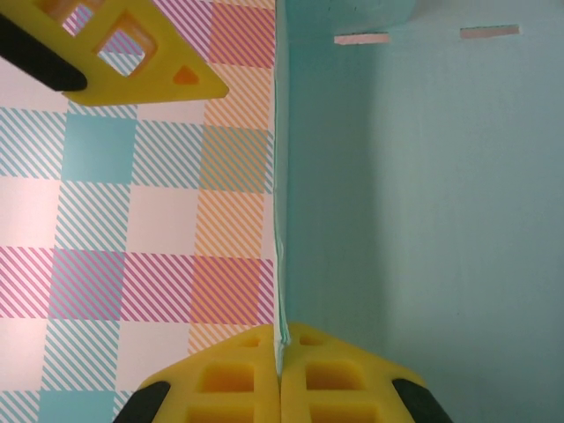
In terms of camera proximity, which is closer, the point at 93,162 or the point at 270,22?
the point at 93,162

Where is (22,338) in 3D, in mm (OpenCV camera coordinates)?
(-318, 158, 428)

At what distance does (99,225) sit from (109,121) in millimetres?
138

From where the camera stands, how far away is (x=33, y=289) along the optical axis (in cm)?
43.2

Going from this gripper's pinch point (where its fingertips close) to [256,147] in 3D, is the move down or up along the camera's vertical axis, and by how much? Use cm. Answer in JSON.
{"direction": "up", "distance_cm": 12.4}

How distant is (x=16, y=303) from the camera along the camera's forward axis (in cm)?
42.9

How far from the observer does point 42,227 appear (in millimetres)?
438

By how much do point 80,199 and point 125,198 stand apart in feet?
0.186

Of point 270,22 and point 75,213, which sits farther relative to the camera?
point 270,22

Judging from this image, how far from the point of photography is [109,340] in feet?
1.438

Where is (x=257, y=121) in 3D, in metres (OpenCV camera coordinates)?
(-0.026, -0.125, 0.474)

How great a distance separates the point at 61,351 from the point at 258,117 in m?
0.395

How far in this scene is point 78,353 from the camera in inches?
17.06

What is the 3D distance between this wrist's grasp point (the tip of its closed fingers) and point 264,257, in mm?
371

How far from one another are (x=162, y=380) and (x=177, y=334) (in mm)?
414

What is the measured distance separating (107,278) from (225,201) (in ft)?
0.592

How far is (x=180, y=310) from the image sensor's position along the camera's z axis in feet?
1.473

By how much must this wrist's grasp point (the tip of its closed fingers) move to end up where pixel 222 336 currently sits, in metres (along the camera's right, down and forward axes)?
(-0.072, 0.127, 0.360)

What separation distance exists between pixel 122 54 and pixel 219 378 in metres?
0.502

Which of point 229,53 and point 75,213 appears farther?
point 229,53

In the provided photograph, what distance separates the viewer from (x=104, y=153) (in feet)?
1.481

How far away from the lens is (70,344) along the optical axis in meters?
0.433

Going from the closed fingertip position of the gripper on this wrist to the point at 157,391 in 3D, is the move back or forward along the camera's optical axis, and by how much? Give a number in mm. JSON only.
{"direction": "back", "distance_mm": 30}

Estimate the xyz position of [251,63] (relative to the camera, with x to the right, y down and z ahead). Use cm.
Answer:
(-3.5, -20.6, 47.8)

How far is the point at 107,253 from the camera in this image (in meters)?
0.444
